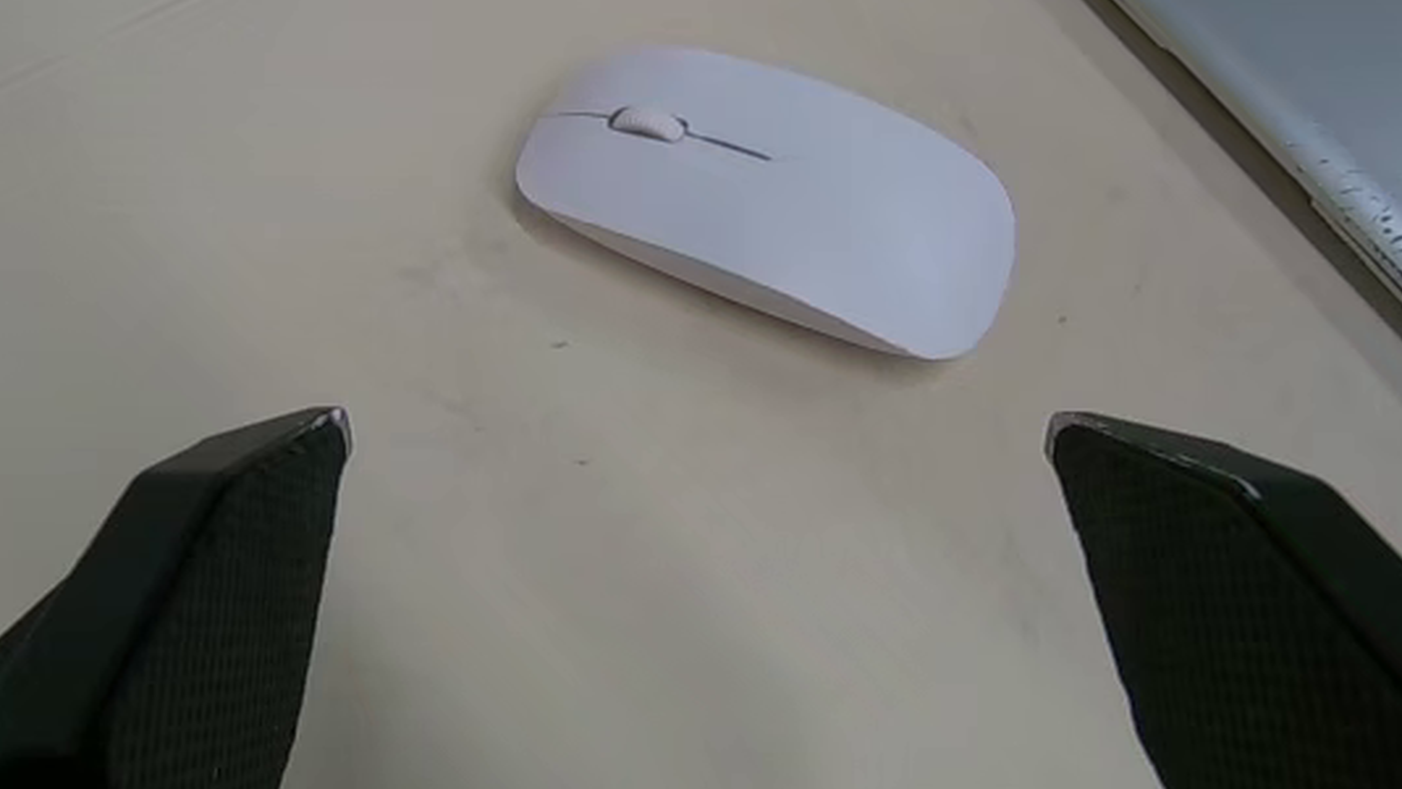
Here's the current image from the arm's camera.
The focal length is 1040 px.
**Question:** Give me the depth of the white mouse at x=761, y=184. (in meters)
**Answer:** Around 0.223 m.

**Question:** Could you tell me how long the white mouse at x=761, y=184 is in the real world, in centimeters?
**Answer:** Probably 10.6 cm.

